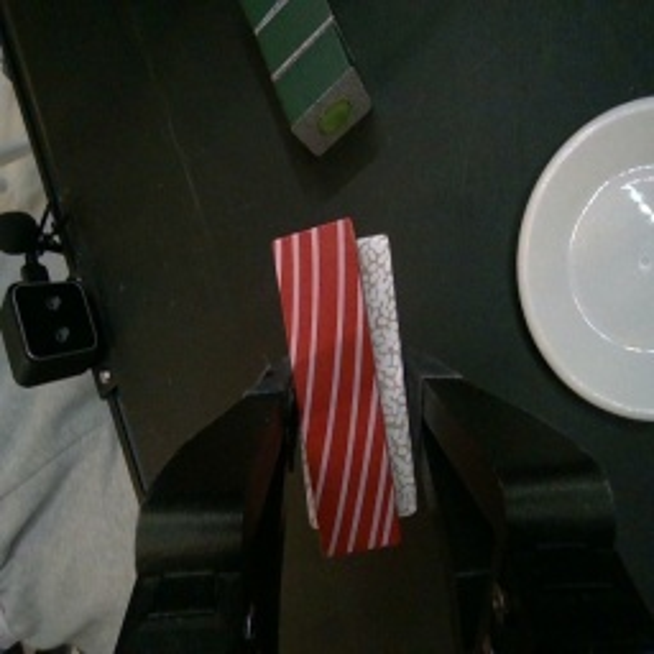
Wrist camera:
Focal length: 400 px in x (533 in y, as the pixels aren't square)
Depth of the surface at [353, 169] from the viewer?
About 0.203 meters.
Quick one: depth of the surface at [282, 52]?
About 0.181 meters.
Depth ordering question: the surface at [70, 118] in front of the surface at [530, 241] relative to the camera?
No.
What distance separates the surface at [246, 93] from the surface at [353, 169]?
About 0.077 meters.
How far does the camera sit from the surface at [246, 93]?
About 0.229 meters.
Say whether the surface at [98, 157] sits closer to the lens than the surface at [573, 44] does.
No.
